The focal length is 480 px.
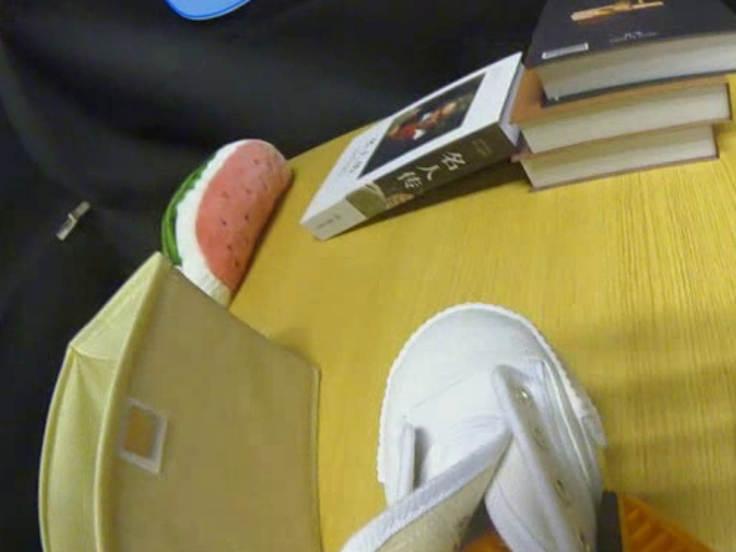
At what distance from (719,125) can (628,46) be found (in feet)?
0.466

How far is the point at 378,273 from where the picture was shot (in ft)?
1.503

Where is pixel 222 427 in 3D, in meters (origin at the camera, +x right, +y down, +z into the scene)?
(-0.108, 0.108, 0.305)

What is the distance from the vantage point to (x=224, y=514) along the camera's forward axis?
26.2 centimetres

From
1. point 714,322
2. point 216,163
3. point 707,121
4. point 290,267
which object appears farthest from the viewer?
point 216,163

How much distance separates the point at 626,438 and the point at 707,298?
112 mm

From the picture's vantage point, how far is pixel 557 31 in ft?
1.151

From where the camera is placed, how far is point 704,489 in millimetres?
170

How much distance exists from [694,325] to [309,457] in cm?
30.3

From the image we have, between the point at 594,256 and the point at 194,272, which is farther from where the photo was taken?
the point at 194,272

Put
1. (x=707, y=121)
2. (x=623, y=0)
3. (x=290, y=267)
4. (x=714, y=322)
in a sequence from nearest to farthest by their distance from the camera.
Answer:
(x=714, y=322), (x=707, y=121), (x=623, y=0), (x=290, y=267)

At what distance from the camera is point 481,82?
0.468 metres

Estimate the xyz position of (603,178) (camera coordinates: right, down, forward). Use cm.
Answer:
(19.0, -9.9, 36.4)

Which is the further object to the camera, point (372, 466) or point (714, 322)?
point (372, 466)

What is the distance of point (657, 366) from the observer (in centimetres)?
23.1

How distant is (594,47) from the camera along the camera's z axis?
289 mm

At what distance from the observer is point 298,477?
13.34 inches

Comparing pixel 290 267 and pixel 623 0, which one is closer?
pixel 623 0

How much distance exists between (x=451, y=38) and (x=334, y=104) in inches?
9.55

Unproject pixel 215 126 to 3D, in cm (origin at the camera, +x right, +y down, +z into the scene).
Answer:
(-33.8, -32.7, 89.9)

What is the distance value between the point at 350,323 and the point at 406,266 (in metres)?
0.077

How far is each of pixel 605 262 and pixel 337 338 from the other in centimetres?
24.4

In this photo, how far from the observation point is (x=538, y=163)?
0.378 m
